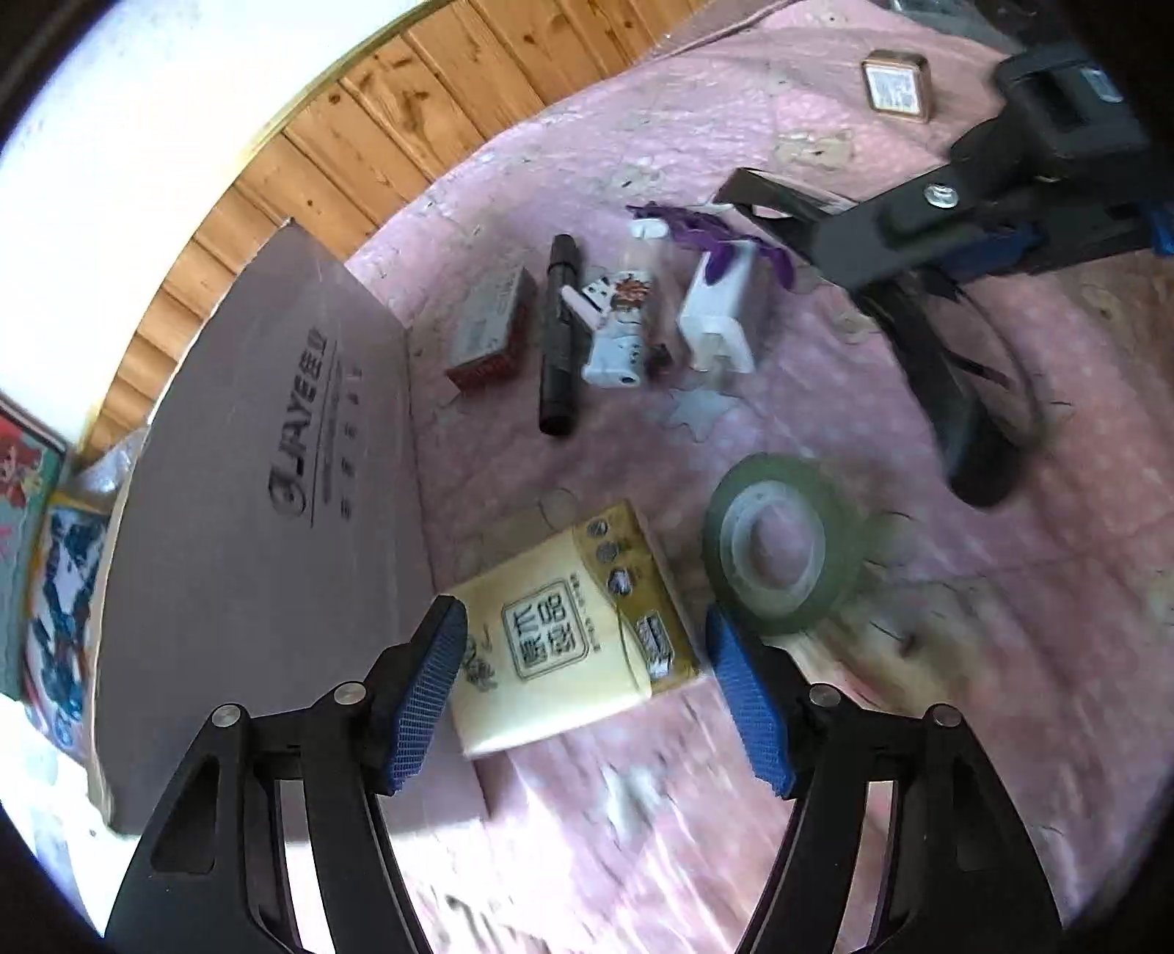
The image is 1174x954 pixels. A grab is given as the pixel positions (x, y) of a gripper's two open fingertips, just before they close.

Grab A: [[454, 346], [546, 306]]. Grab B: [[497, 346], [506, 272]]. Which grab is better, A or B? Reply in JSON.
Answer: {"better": "A", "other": "finger_hits_object"}

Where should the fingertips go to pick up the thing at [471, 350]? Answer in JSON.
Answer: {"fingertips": [[486, 390], [539, 266]]}

